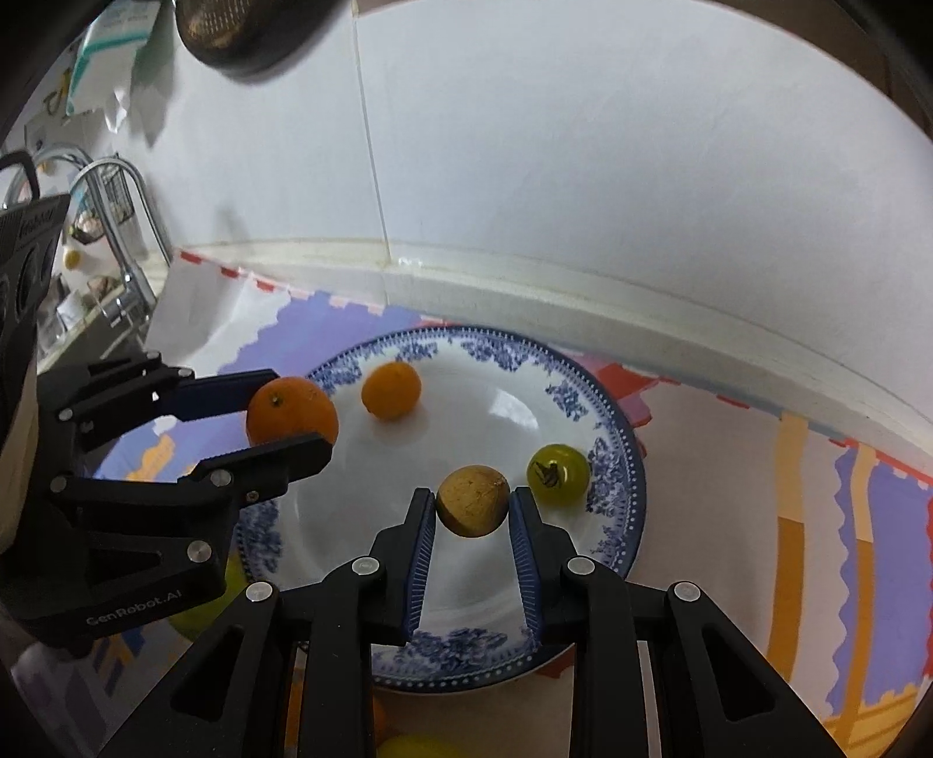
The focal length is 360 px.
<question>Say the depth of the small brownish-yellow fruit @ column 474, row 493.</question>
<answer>~115 millimeters</answer>
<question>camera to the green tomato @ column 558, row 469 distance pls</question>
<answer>~155 millimeters</answer>
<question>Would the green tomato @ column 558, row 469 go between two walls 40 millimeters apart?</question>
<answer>yep</answer>
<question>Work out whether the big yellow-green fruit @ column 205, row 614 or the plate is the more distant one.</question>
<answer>the plate</answer>
